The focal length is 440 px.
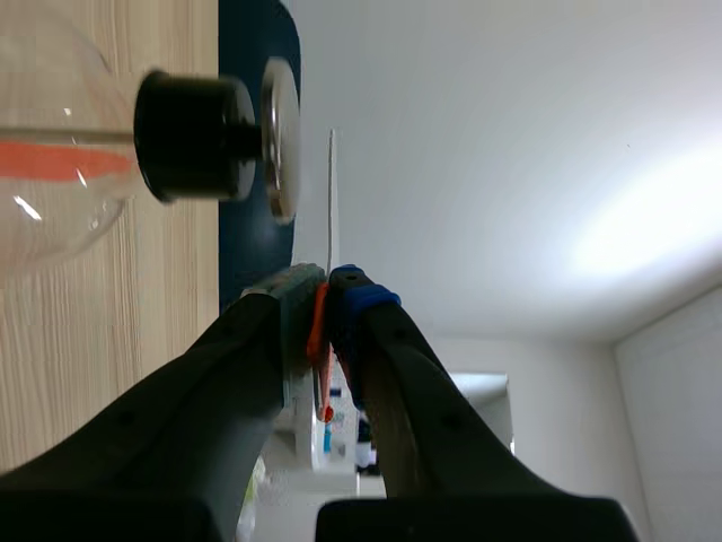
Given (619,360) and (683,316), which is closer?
(683,316)

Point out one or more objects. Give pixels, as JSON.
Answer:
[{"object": "orange strip", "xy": [322, 339]}]

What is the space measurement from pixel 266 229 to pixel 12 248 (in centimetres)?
39.2

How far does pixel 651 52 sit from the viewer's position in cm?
99.9

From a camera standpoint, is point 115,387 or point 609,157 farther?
point 609,157

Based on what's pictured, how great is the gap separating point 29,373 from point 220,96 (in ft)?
0.69

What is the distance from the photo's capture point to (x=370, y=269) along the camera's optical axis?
1.91 metres

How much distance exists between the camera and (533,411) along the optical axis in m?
2.48

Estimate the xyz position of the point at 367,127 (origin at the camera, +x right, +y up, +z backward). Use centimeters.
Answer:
(-0.2, 38.9, -121.5)

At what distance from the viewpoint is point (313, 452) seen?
210.9 cm

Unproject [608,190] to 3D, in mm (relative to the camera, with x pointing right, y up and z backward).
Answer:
(773, 251, -1405)

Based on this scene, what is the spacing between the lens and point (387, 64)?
3.446 feet

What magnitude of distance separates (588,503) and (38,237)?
0.28 m

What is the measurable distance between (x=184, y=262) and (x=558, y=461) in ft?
8.28

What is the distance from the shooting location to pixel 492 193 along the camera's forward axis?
1442 mm

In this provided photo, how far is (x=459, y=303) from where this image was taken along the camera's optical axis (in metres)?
2.20

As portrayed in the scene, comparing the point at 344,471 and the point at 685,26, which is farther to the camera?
the point at 344,471

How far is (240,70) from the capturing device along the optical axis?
22.13 inches
